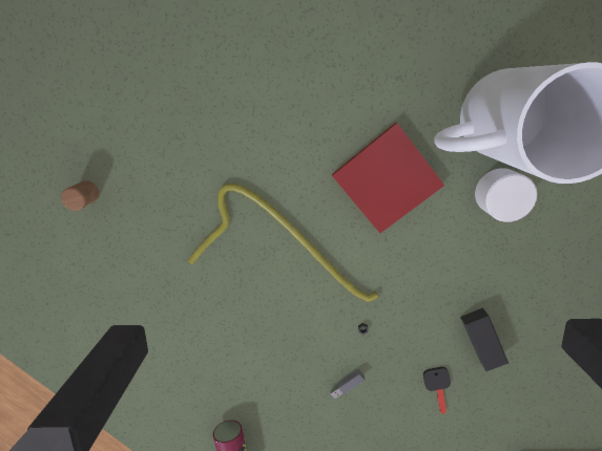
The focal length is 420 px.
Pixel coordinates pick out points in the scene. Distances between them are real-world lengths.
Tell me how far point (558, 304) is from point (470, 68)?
25.1 cm

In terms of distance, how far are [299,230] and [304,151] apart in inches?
2.98

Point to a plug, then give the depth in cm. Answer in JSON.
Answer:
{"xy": [348, 383], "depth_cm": 44.9}

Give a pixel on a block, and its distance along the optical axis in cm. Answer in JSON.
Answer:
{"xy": [484, 339], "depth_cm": 42.0}

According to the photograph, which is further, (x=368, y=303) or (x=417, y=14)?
(x=368, y=303)

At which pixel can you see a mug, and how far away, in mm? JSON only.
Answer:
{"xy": [555, 123], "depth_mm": 351}

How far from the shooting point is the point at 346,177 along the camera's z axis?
380mm

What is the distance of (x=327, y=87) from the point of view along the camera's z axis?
364 millimetres

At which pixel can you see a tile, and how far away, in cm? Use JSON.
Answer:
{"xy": [388, 178], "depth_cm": 38.0}

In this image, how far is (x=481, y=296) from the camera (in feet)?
1.395

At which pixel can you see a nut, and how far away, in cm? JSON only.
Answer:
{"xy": [365, 330], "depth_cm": 43.7}

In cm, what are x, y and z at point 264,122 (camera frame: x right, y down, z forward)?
(-3.3, -9.2, 37.4)

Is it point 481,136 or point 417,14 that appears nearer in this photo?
point 481,136

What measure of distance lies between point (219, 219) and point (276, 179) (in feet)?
0.226

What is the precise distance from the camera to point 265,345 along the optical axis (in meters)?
0.448

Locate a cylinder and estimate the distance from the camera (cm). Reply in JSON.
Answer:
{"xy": [505, 194], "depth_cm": 36.3}

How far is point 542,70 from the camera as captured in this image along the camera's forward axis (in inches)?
10.98

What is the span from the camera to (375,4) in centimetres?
34.3

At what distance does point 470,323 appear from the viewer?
416mm

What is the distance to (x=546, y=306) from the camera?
428 mm

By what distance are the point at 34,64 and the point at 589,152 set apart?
0.446 m

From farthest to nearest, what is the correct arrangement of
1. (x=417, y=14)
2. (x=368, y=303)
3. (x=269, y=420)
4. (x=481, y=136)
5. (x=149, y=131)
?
(x=269, y=420)
(x=368, y=303)
(x=149, y=131)
(x=417, y=14)
(x=481, y=136)

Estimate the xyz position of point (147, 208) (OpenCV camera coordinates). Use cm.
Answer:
(-14.8, -1.7, 40.1)
